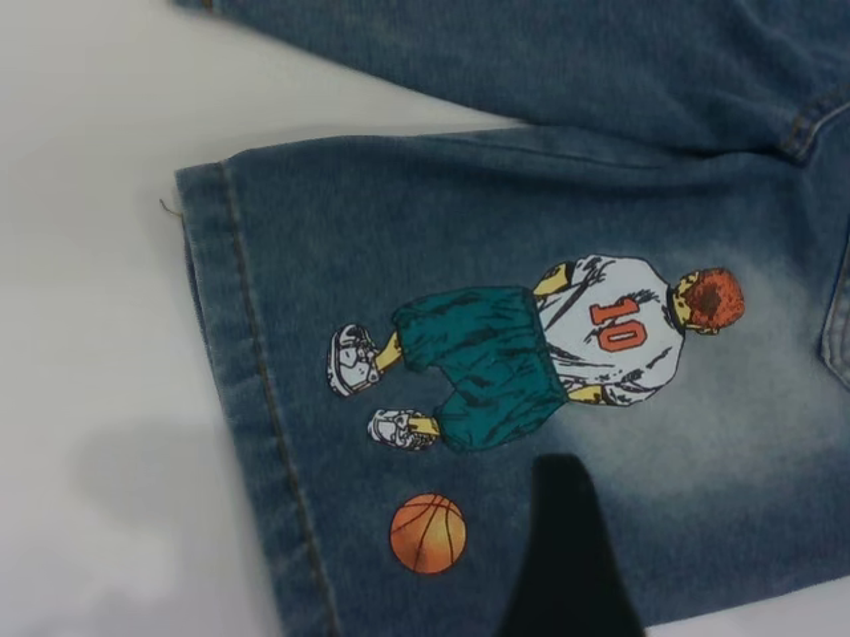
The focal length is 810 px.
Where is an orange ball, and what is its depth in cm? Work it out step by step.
Location: (429, 527)
Edges: (428, 494), (428, 573)
Span in the image = 573 − 494 = 79 px
Real span ≈ 2.5 cm
Distance from the camera = focal length × real span ÷ span in the image = 810 × 2.5 ÷ 79 = 25.6 cm
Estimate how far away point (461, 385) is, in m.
0.277
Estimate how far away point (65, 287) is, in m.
0.263
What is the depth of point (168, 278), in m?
0.269
